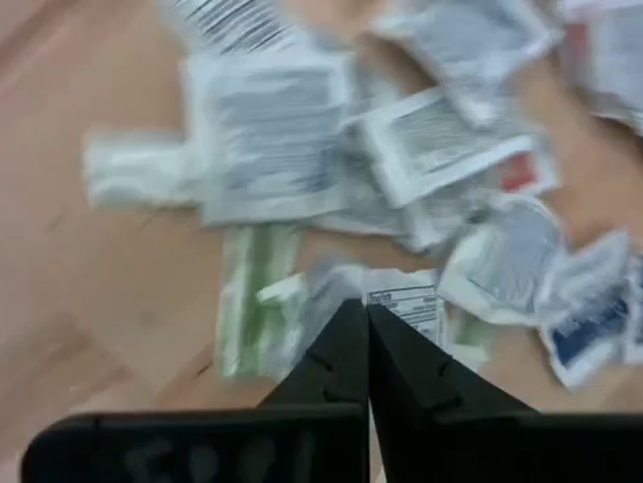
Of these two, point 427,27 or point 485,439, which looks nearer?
point 485,439

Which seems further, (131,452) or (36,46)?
(36,46)

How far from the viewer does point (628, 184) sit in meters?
0.169

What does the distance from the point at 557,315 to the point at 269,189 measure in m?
0.121

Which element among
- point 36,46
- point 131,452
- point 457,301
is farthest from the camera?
point 457,301

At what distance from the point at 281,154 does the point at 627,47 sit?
0.131 m

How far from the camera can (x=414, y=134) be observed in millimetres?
145

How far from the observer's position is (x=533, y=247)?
0.159 meters

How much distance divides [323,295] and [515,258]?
0.072m

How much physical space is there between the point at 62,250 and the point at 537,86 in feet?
0.564

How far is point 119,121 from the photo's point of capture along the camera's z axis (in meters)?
0.134

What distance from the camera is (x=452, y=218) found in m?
0.153

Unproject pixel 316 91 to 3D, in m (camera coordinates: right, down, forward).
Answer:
(-0.001, -0.047, 0.136)

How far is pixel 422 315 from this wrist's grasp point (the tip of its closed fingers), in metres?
0.050

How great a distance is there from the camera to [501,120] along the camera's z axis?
0.148 meters

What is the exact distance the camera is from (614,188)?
168mm

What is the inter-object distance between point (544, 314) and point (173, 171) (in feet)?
0.472

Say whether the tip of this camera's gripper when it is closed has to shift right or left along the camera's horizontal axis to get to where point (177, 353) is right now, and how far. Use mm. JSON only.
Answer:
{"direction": "left", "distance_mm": 61}

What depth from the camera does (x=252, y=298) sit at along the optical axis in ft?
0.483

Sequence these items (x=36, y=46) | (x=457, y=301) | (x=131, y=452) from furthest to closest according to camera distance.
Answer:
(x=457, y=301) → (x=36, y=46) → (x=131, y=452)

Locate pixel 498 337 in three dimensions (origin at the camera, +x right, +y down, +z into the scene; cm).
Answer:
(6.9, 3.7, 16.7)

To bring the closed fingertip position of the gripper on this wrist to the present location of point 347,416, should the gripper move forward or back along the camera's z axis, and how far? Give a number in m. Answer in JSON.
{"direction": "back", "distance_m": 0.073}

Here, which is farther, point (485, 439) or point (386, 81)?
point (386, 81)

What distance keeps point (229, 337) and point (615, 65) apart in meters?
0.167

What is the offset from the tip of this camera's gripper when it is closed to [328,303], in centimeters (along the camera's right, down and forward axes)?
(-1.0, 0.1, 4.1)

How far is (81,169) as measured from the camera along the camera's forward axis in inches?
5.26

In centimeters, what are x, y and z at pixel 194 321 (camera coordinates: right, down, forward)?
(-4.2, 2.7, 14.6)
